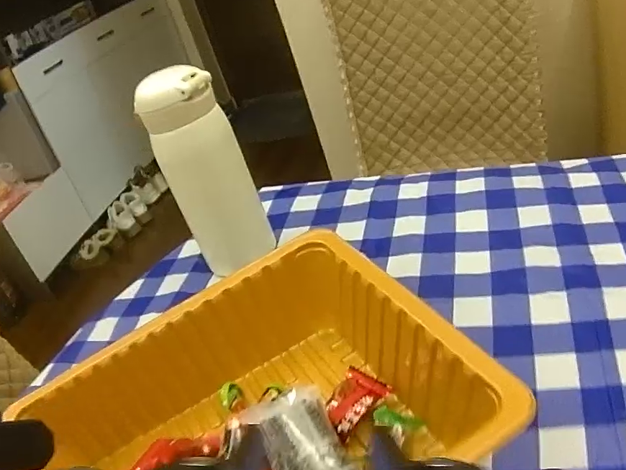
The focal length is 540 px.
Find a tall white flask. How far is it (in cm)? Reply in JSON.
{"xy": [191, 134], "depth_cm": 39.5}
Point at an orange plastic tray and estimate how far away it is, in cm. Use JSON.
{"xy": [311, 309], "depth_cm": 38.9}
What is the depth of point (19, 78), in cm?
179.0
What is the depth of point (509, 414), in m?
0.229
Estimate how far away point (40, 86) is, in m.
1.889
